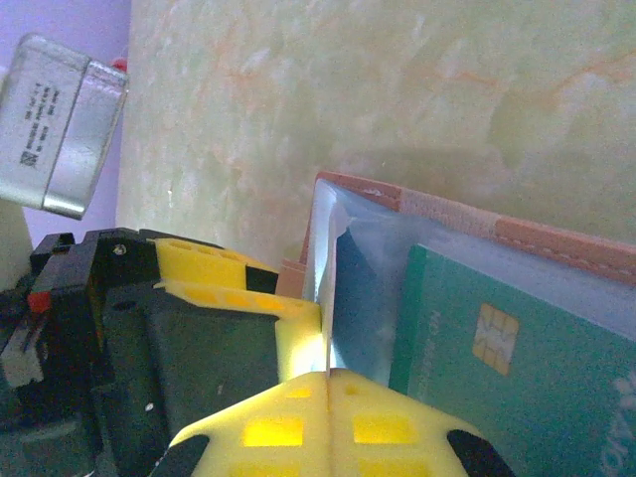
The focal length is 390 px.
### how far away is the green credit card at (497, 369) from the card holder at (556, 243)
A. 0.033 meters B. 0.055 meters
A

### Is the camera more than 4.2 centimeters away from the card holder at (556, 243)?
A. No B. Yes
B

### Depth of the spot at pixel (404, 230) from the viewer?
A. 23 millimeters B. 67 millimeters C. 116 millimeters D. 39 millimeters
C

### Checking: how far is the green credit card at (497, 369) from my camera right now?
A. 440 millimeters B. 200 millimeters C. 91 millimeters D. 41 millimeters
C

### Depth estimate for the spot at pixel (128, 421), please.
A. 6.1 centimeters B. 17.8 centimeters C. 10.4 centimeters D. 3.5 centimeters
C

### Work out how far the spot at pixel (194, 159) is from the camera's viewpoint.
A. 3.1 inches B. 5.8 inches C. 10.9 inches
C

